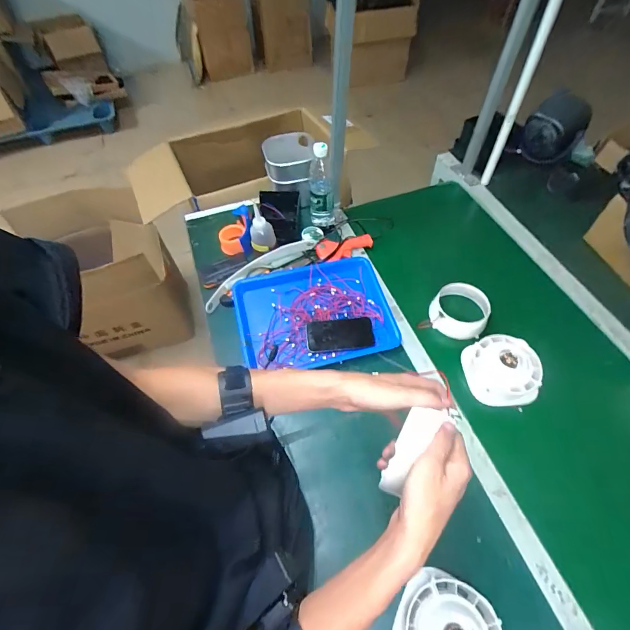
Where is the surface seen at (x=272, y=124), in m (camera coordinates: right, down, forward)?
(-0.151, -0.678, 1.281)

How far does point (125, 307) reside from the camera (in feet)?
4.318

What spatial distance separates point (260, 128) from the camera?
1282 millimetres

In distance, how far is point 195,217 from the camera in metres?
1.047

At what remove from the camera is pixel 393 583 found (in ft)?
1.024

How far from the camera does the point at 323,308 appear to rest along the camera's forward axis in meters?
0.817

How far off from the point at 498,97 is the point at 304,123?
0.636m

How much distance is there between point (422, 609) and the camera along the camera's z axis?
502 millimetres

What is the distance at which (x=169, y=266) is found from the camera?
1840 mm

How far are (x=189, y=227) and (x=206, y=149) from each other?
1.359 feet

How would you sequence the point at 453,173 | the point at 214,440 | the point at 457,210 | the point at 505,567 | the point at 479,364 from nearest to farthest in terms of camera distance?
the point at 214,440 < the point at 505,567 < the point at 479,364 < the point at 457,210 < the point at 453,173

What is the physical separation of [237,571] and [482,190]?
109.9 centimetres

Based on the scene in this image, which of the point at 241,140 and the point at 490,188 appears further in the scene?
the point at 241,140

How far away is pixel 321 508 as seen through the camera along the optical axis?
24.94 inches

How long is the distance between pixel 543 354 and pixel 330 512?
0.704m

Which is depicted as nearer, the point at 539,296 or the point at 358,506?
the point at 358,506

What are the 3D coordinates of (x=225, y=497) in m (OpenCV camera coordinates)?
(-0.088, 0.179, 0.355)

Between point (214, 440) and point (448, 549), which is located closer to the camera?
point (214, 440)

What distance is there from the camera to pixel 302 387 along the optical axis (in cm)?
41.4

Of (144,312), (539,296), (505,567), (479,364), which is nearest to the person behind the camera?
(505,567)

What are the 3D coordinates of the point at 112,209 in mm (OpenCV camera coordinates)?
(-799, -417, 1418)

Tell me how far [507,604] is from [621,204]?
88.2cm

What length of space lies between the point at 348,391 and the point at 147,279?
42.19 inches
